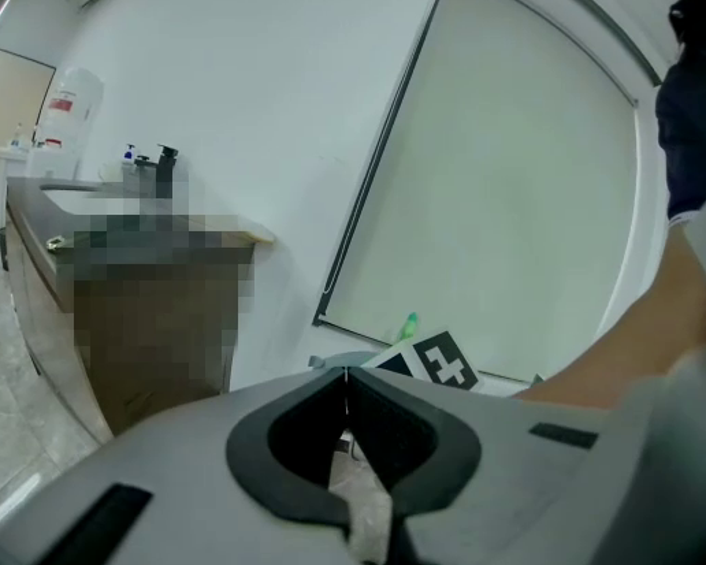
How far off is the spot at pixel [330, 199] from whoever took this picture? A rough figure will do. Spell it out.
fifty-three centimetres
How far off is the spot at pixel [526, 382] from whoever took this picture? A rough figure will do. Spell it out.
ninety-two centimetres
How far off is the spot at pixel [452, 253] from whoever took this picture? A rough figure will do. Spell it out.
seventy-seven centimetres
